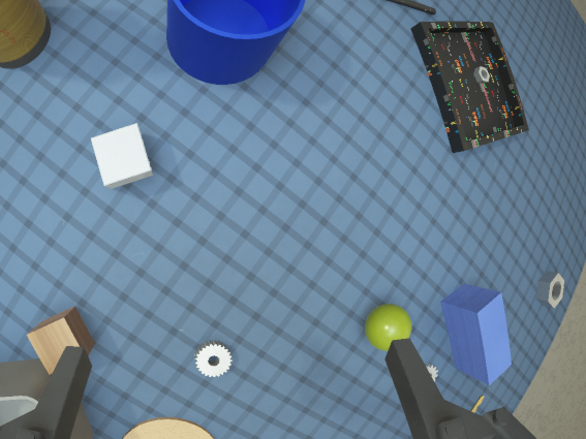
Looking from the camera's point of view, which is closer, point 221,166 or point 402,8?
point 221,166

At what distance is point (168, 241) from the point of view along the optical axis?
25.7 centimetres

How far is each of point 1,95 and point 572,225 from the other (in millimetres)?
659

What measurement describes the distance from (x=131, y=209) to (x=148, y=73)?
10.3 centimetres

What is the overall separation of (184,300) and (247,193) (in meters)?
0.09

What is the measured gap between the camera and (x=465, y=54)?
0.35m

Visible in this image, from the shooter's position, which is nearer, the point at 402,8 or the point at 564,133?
the point at 402,8

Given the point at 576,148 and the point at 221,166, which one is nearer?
the point at 221,166

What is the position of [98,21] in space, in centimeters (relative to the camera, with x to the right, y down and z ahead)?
(-14.6, -15.8, 23.3)

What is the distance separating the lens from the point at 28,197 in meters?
0.22

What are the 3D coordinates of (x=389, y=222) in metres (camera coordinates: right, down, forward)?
(0.084, 0.003, 0.316)

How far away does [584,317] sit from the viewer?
5.981 ft

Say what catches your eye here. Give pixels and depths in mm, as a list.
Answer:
- gear [215, 365]: 261 mm
- cube [59, 337]: 202 mm
- bin [3, 387]: 169 mm
- block [121, 156]: 215 mm
- ball [387, 325]: 278 mm
- mug [229, 14]: 264 mm

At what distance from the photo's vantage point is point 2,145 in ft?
0.70

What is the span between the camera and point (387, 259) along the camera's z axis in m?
0.32

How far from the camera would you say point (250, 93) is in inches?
10.81

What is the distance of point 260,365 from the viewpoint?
0.922ft

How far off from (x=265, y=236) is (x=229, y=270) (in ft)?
0.12
